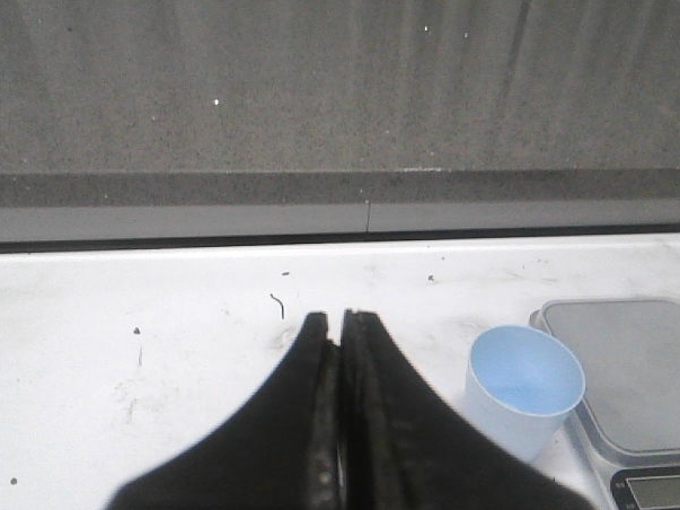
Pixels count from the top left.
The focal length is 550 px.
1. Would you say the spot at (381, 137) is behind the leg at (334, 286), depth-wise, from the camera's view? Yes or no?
The camera can't see the leg from here.
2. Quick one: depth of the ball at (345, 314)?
There isn't a ball in this view.
3. Locate the cup and estimate the distance from the camera (centimetres).
(524, 388), 43.1 centimeters
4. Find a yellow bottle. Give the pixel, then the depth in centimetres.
This image doesn't seem to have a yellow bottle in it.
5. Locate a scale and estimate the distance from the camera (centimetres).
(632, 370), 43.5 centimeters
